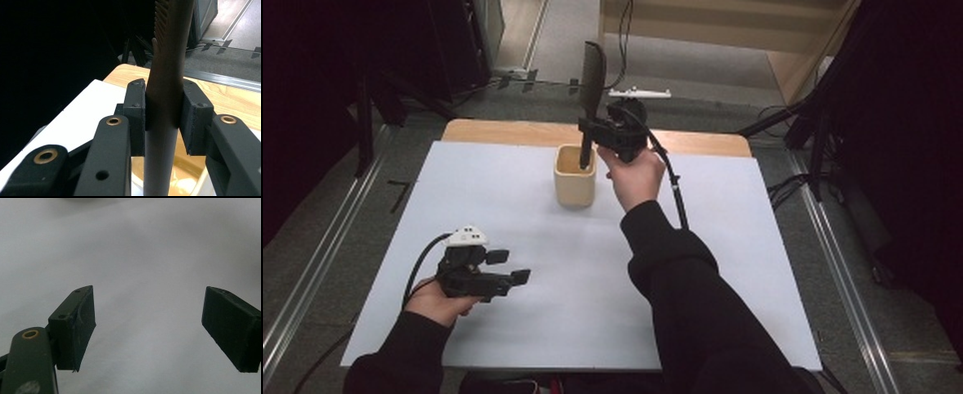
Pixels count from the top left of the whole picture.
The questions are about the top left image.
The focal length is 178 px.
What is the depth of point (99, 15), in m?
1.12
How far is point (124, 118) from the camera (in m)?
0.08
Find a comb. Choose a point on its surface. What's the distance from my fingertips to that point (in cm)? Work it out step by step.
Where the fingertips would meet: at (162, 108), depth ≈ 11.2 cm
Comb: at (167, 52), depth ≈ 8.3 cm
Ahead = object depth − fingertip depth = 8.3 − 11.2 = -2.9 cm
Right of the fingertips ≈ 0.0 cm
Down from the fingertips ≈ -2.8 cm
Straight-line distance = √(ahead² + right² + down²) = √((-2.9)² + 0.0² + (-2.8)²) = 4.0 cm
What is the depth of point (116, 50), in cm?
132.6
